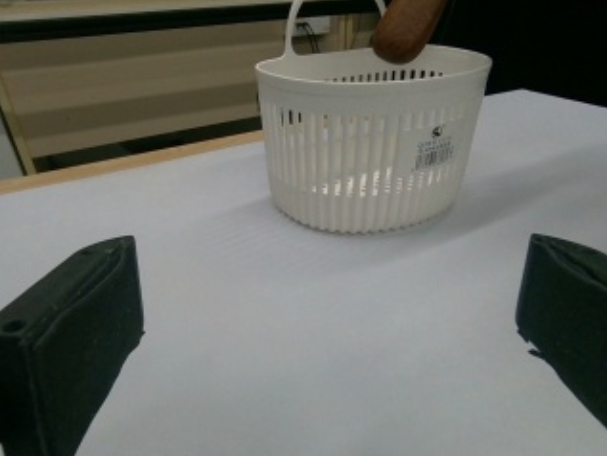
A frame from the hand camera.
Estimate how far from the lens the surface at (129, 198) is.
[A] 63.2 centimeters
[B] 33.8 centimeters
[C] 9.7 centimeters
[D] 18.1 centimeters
[B]
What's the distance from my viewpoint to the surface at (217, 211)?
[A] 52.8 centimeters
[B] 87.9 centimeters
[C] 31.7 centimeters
[C]
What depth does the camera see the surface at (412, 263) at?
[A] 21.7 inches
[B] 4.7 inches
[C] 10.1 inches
[C]
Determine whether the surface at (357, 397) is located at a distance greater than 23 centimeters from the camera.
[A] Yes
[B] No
[B]
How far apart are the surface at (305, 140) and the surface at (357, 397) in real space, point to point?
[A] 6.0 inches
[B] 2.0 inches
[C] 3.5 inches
[A]
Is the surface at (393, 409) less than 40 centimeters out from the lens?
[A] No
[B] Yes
[B]
